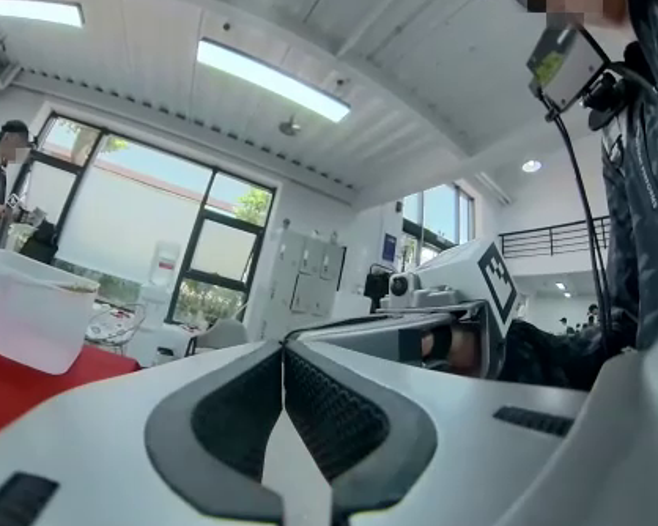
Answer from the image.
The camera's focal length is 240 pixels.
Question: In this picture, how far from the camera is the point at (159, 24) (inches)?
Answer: Roughly 44 inches.

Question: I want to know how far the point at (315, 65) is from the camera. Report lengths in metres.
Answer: Roughly 1.73 metres.

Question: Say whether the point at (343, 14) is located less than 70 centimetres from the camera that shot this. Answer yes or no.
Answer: No.

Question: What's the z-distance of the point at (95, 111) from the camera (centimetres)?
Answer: Roughly 190 centimetres.

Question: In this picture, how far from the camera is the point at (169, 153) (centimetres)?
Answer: Roughly 285 centimetres.

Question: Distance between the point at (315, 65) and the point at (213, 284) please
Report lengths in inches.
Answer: Roughly 127 inches.

